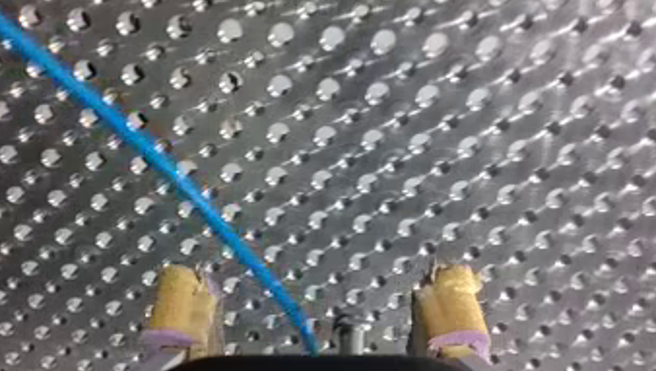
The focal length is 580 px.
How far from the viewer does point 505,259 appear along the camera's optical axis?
0.870 feet

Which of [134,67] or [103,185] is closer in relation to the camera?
[134,67]

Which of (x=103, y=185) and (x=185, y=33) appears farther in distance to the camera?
(x=103, y=185)

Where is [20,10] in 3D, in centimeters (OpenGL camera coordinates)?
(-12.1, 6.9, -23.0)

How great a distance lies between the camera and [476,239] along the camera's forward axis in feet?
0.86

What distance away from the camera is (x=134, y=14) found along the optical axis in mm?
228

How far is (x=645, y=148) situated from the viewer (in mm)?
240

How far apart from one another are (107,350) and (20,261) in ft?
0.21

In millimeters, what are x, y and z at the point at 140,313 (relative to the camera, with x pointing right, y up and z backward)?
(-94, -65, -291)

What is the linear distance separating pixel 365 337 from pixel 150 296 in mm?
109

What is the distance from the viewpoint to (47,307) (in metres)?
0.29

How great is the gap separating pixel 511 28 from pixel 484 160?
5.3 centimetres

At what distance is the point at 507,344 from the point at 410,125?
0.12m

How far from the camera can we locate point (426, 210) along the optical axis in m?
0.26

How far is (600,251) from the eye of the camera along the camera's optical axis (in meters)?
0.26

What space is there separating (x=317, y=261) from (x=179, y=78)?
0.338ft

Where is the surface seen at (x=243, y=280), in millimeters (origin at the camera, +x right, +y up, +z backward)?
(-41, -46, -278)

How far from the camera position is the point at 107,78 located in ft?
0.79

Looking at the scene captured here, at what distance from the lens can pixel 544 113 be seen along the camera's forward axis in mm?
236

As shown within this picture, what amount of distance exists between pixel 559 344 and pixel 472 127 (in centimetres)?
12.3

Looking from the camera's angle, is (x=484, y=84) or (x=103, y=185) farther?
(x=103, y=185)
